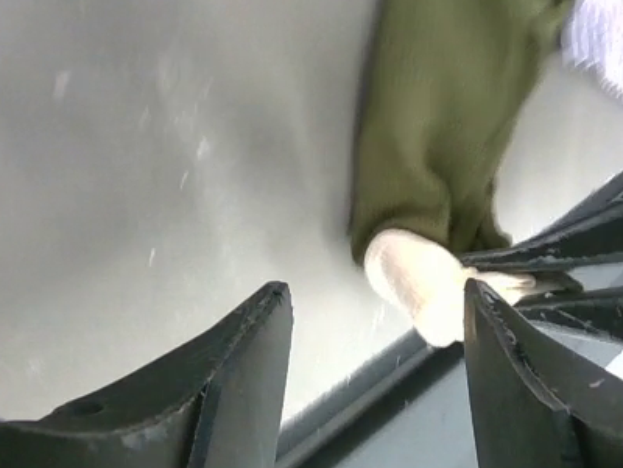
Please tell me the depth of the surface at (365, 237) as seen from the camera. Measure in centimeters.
21.3 centimeters
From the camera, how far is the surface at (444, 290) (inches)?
7.5 inches
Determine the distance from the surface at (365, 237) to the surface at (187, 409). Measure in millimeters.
142 millimeters
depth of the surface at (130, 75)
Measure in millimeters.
152 millimeters
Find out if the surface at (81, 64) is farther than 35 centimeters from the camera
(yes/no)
no
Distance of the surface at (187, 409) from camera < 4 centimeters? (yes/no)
no
